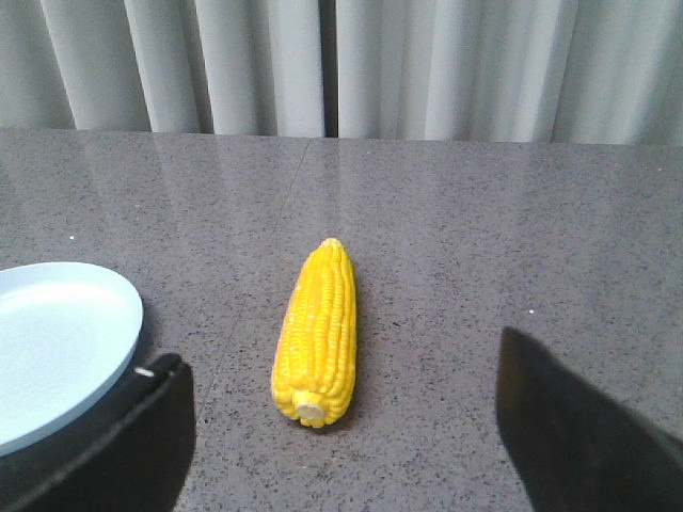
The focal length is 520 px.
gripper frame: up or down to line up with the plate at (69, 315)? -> In the gripper's frame, the vertical direction toward the plate at (69, 315) is down.
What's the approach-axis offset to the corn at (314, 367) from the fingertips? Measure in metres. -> The remaining forward travel before the fingers are even with the corn at (314, 367) is 0.165 metres.
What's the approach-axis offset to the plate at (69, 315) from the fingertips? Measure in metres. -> The remaining forward travel before the fingers are even with the plate at (69, 315) is 0.267 metres.
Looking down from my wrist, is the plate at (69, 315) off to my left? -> yes
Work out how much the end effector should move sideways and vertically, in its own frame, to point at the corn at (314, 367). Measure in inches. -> The in-plane displacement from the gripper axis to the corn at (314, 367) amounts to 0.7 inches to the left and 4.1 inches down.
